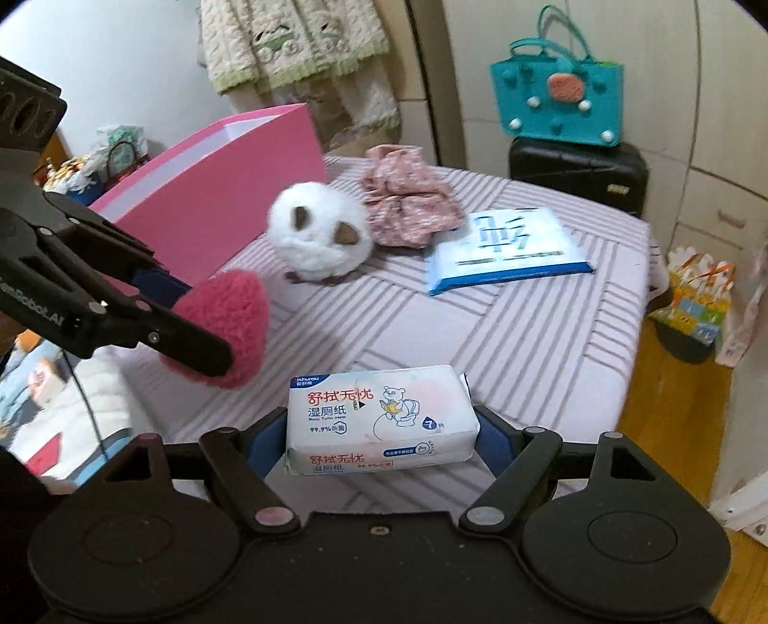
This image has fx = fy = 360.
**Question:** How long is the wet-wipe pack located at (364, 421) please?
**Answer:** 2.9 inches

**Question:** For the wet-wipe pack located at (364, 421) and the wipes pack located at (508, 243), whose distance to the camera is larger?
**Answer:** the wipes pack

